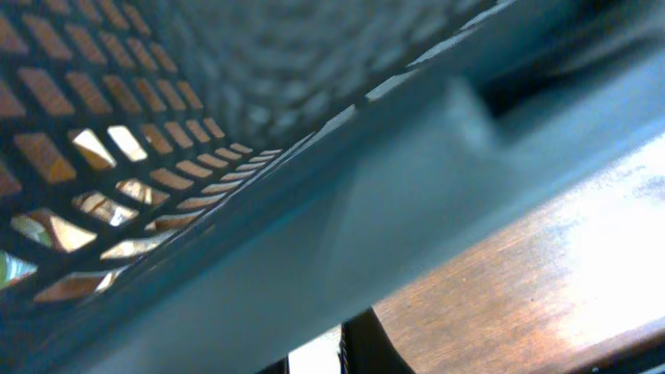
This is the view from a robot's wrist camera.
**Question:** In this picture, how far from the camera is pixel (640, 186)? I need it in mm.
**Answer:** 289 mm

**Question:** For this photo, is pixel (500, 318) or pixel (286, 16) closer to the camera?
**Answer:** pixel (286, 16)

**Question:** Find the distance between pixel (607, 261) and the camera. I need it in mm.
**Answer:** 304 mm

**Question:** what is distance of pixel (604, 256) to the camera
I need it in mm.
**Answer:** 304 mm

**Question:** What distance is there between pixel (500, 318) and pixel (607, 261)? I need it in mm.
**Answer:** 108 mm

**Question:** What's the depth to pixel (445, 329)? I need it in mm.
**Answer:** 337 mm

